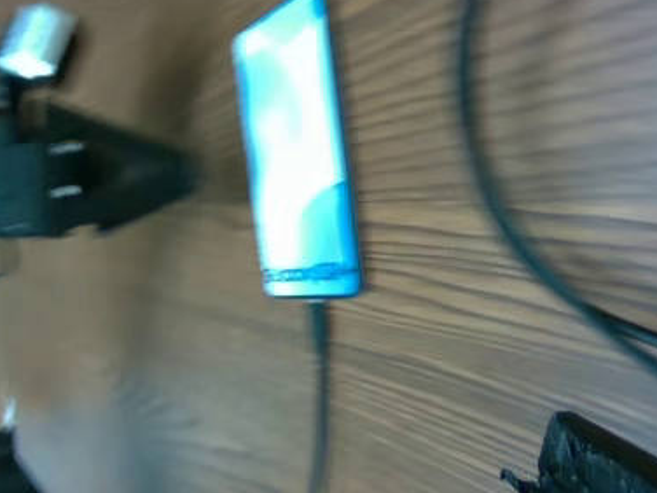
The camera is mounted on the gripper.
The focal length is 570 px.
How much distance separates the camera from pixel [20, 25]? Round it. approx. 29 centimetres
How far into the scene is pixel [163, 154], counting from the camera? Round it. approx. 29 centimetres
Compute the norm of the vector from pixel [191, 429] to pixel [28, 299]. Round it. approx. 46 centimetres
Can you tell how far pixel [477, 4] is from the camera? Round it. approx. 23 centimetres
Depth-wise, pixel [359, 177] or pixel [191, 429]: which comes first? pixel [359, 177]
How much distance separates the camera from pixel [603, 268]? Round it. approx. 20 centimetres
